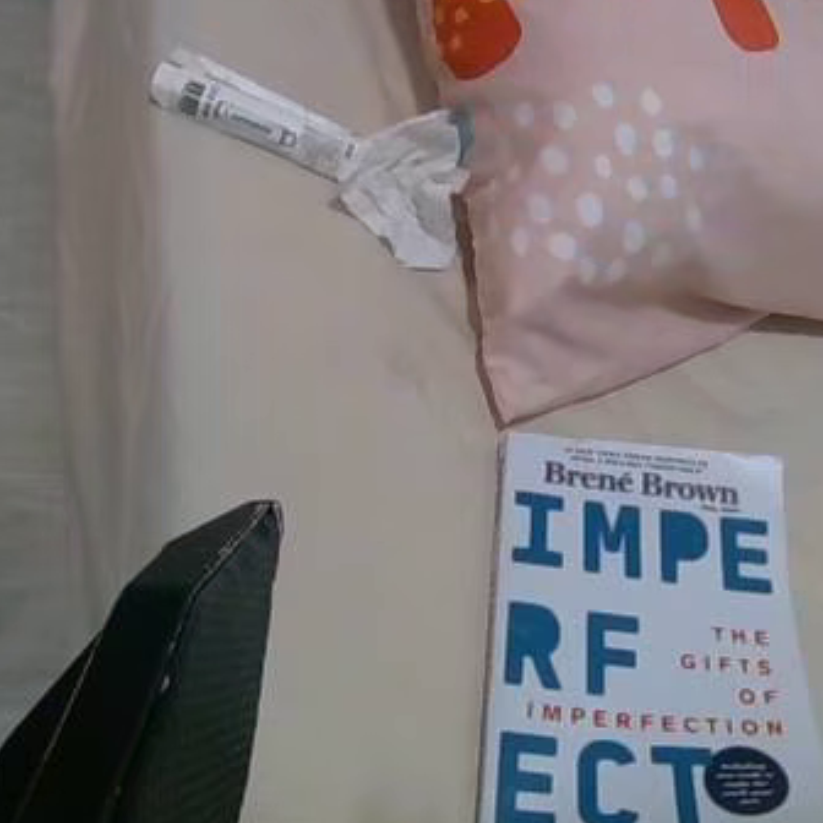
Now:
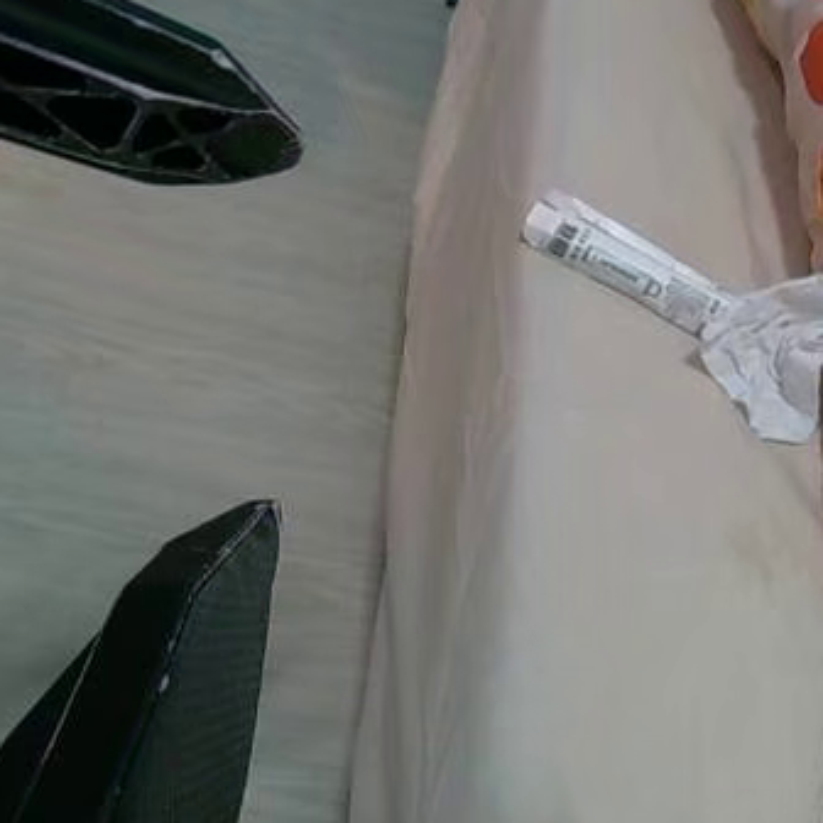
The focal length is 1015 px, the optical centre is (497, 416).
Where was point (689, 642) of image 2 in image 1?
[355, 453]
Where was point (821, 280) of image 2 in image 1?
[443, 116]
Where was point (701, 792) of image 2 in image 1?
[378, 575]
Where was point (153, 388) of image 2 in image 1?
out of view
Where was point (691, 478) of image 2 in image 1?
[344, 310]
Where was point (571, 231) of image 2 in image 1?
[199, 88]
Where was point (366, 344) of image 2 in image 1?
[28, 248]
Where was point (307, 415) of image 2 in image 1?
out of view
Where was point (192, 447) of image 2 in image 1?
out of view
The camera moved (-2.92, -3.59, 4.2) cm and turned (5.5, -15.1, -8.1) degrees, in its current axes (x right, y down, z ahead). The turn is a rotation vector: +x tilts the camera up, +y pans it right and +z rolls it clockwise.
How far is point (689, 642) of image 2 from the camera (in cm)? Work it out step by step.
Match in image 1: (355, 453)
Lens distortion: small
With the camera's turn undone = (355, 453) rotated by (-5.5, 15.1, 8.1) degrees = (613, 550)
Parallax in y = 550 - 642 = -92 px
Pixels from centre = 550 - 416 = 134 px
Depth = (focal length * move down - pixels from centre * move ahead) / parallax = (1015 * (-3.59) - 134 * 4.2) / (-92) = (-3643.85 - 562.8) / (-92) = -4206.65 / (-92) = 45.7 cm
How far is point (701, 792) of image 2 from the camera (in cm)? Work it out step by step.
Match in image 1: (378, 575)
Lens distortion: small
With the camera's turn undone = (378, 575) rotated by (-5.5, 15.1, 8.1) degrees = (618, 677)
Parallax in y = 677 - 792 = -115 px
Pixels from centre = 677 - 416 = 261 px
Depth = (focal length * move down - pixels from centre * move ahead) / parallax = (1015 * (-3.59) - 261 * 4.2) / (-115) = (-3643.85 - 1096.2) / (-115) = -4740.05 / (-115) = 41.2 cm
